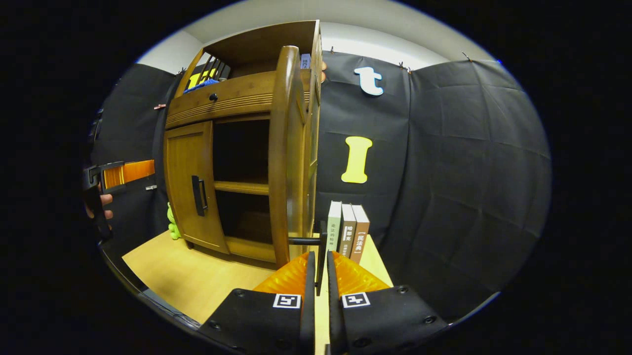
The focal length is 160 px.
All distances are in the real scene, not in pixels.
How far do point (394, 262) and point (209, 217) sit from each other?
1.23 m

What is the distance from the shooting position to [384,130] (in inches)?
37.72

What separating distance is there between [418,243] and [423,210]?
0.24 meters

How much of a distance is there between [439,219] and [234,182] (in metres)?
1.02

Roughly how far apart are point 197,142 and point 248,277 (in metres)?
0.57

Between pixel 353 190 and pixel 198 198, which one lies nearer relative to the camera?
pixel 198 198

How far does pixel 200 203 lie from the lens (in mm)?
398

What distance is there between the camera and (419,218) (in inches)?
32.92

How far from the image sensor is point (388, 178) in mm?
1031

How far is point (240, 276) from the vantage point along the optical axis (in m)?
0.46

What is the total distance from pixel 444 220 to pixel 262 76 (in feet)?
3.58

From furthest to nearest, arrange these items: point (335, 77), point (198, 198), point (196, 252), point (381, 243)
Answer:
1. point (381, 243)
2. point (335, 77)
3. point (196, 252)
4. point (198, 198)

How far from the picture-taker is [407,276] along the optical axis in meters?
0.78

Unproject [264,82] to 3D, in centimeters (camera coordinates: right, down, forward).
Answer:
(-14.4, -30.8, 33.5)

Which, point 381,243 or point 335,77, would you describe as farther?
point 381,243

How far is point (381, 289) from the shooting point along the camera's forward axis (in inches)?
2.44

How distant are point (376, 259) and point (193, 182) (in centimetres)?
79.8

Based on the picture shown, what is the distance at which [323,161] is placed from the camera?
973 millimetres

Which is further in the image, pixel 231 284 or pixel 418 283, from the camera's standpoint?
pixel 418 283

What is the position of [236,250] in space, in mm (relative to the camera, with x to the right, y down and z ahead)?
(-315, 306, 508)

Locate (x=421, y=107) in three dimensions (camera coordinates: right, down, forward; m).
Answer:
(0.746, -0.596, 0.829)

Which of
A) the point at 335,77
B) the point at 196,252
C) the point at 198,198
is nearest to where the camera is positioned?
the point at 198,198

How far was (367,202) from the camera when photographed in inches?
41.65
